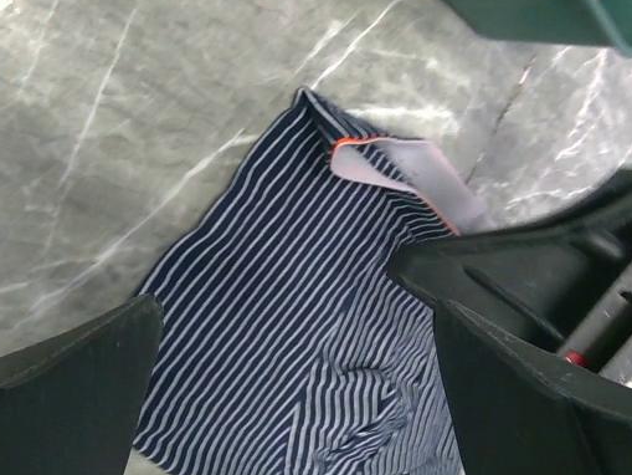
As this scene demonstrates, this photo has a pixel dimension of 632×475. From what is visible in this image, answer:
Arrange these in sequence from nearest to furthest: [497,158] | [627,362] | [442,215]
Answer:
[627,362] → [442,215] → [497,158]

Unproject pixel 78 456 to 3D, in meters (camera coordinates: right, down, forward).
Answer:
(-0.048, 0.045, 0.097)

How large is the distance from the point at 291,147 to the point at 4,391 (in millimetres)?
174

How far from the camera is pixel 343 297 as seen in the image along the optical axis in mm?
281

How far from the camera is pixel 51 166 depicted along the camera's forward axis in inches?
6.85

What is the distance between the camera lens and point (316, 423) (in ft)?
0.956

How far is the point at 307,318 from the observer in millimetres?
268

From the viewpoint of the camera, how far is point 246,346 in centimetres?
24.7

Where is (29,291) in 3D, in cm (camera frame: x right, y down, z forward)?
(-10.8, 2.0, 18.1)

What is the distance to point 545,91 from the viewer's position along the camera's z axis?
353 mm

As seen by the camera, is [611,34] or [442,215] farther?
[442,215]

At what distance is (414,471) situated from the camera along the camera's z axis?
1.282ft

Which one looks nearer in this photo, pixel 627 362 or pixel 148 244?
pixel 627 362

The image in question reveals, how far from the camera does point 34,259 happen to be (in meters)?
0.179

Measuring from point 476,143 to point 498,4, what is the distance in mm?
97

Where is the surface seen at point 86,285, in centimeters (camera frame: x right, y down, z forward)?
(-9.2, 1.9, 19.3)

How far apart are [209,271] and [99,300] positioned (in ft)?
0.157

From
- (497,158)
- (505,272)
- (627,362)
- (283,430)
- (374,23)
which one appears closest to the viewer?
(627,362)

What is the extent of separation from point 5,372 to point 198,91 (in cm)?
14.1

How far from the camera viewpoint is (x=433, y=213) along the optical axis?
295mm

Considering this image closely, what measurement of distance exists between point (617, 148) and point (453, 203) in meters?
0.257

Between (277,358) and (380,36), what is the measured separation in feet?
0.578

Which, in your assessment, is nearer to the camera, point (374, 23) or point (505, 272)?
point (505, 272)
